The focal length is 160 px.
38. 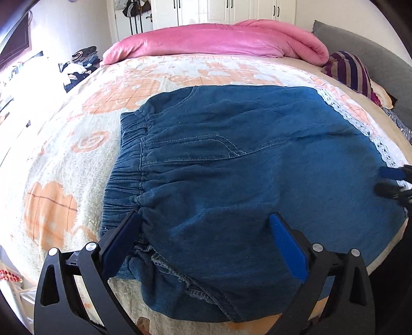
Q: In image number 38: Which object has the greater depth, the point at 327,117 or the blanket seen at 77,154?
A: point at 327,117
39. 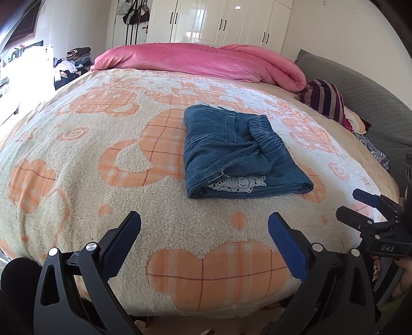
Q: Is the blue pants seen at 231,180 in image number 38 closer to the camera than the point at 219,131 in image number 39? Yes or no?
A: yes
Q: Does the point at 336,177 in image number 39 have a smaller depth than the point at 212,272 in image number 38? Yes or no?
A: no
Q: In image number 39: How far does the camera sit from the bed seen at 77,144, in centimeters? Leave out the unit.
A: 19.5
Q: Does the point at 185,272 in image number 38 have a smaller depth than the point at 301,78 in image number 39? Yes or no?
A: yes
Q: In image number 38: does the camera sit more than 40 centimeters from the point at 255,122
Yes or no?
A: no
